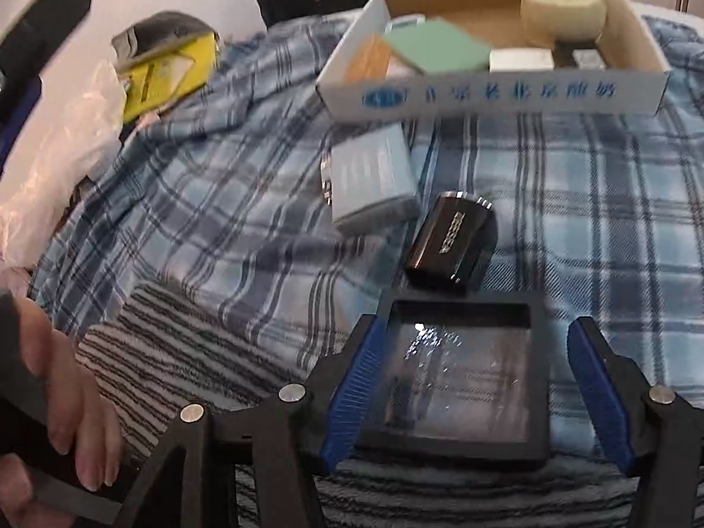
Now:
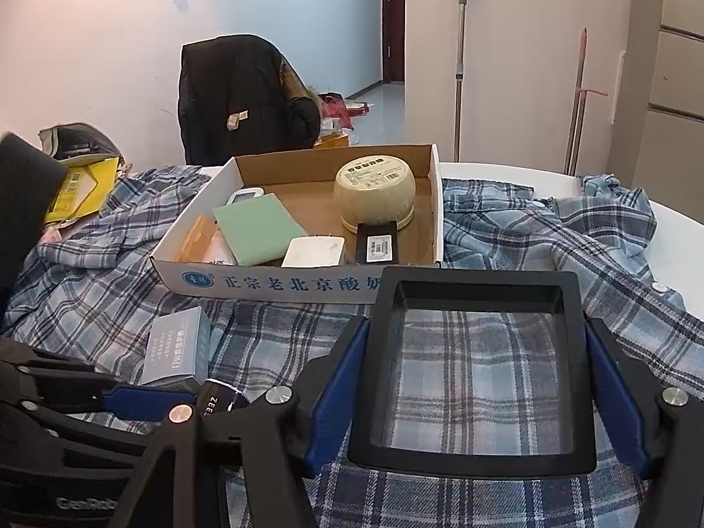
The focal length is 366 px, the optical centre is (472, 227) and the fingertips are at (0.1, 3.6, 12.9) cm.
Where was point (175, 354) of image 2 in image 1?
[380, 175]
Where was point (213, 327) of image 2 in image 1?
[411, 146]
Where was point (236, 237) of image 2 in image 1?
[419, 55]
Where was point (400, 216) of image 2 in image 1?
[596, 33]
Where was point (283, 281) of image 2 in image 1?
[502, 87]
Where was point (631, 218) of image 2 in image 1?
out of view
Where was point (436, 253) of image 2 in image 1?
[659, 64]
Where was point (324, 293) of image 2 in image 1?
[546, 101]
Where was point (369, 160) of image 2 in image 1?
out of view
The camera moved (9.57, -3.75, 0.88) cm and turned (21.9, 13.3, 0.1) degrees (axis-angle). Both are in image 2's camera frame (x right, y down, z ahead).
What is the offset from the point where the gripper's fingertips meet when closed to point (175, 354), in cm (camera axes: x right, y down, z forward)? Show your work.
Match in image 1: (380, 175)
Lens distortion: too large to triangulate
Depth by eye ~ 16.2 cm
Right of the camera ~ -18.7 cm
Down from the camera ~ 8.0 cm
From the fingertips = (right, down, depth) - fingertips = (-18.7, 8.0, 16.2) - (0.1, 3.6, 12.9) = (-18.8, 4.4, 3.3) cm
Is that point where the fingertips would close? no
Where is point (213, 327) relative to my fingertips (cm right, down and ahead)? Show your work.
Match in image 1: (411, 146)
Lens distortion: too large to triangulate
Depth by eye ~ 20.9 cm
Right of the camera ~ -18.8 cm
Down from the camera ~ 7.2 cm
From the fingertips = (right, down, depth) - fingertips = (-18.8, 7.2, 20.9) - (0.1, 3.6, 12.9) = (-18.9, 3.6, 8.0) cm
Is that point where the fingertips would close? no
